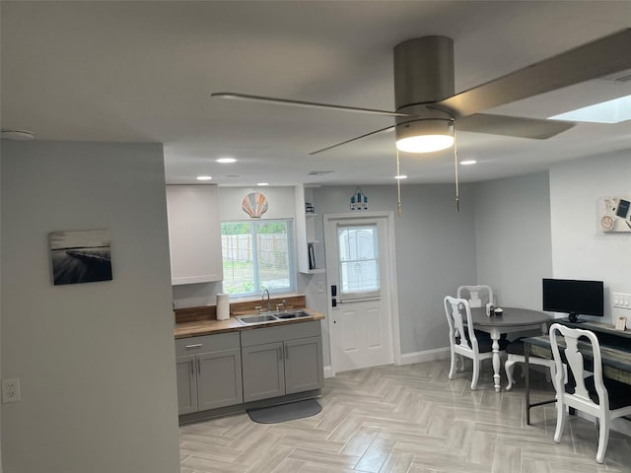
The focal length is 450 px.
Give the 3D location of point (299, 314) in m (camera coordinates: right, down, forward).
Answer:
(-0.19, 0.93, 5.40)

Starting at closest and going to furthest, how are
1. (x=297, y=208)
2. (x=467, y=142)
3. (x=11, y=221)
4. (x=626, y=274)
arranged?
(x=11, y=221)
(x=467, y=142)
(x=626, y=274)
(x=297, y=208)

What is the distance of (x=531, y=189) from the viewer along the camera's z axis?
5504mm

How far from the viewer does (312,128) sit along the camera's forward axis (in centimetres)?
233

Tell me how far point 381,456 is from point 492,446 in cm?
96

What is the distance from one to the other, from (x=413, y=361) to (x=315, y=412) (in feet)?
6.78

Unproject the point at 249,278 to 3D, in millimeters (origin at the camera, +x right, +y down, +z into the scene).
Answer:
(-813, 519, 5621)

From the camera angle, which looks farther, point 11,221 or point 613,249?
point 613,249

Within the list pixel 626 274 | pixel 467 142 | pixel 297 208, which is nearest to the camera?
pixel 467 142

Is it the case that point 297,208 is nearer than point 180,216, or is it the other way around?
point 180,216

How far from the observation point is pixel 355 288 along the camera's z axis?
6.14 metres

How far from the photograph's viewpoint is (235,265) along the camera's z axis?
5.55 meters

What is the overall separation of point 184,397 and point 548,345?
3.49 metres

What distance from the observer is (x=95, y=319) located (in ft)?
8.13

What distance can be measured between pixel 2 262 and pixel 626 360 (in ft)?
13.6

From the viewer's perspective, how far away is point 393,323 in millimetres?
6270

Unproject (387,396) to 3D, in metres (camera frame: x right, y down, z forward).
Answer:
(0.82, 1.82, 5.14)

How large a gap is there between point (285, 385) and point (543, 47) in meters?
4.30

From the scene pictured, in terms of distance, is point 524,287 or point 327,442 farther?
point 524,287

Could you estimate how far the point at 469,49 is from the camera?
1.38m

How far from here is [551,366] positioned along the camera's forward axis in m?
4.53

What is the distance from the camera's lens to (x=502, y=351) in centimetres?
535

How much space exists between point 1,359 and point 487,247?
570 cm
